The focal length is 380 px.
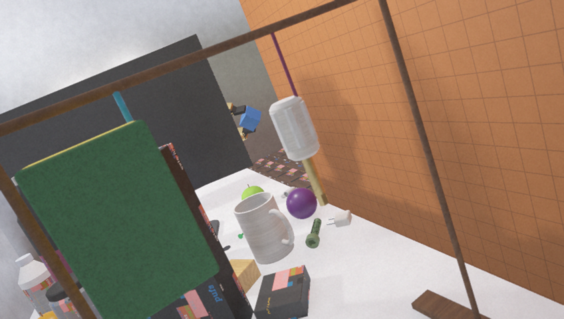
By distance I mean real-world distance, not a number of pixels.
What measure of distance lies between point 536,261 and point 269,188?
646 mm

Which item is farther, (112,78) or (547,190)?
(112,78)

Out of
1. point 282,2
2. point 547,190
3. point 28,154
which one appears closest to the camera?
point 547,190

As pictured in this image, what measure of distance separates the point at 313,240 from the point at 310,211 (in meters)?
0.113

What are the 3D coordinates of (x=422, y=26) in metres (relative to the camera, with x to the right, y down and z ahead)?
(0.258, -0.245, 0.693)

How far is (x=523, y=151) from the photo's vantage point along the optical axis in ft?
2.051

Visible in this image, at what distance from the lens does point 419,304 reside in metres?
0.443

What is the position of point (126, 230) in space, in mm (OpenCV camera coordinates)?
(-79, 36, 192)

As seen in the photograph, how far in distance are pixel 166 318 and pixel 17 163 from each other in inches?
21.83

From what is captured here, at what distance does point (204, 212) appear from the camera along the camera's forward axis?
1.721 ft

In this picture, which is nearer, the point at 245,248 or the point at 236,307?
the point at 236,307

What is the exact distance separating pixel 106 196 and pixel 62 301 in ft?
1.880

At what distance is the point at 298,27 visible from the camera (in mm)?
1093

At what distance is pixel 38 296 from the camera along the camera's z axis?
2.612 feet

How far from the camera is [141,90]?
813 millimetres

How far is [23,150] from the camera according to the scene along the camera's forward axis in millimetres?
820

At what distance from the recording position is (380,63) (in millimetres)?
843
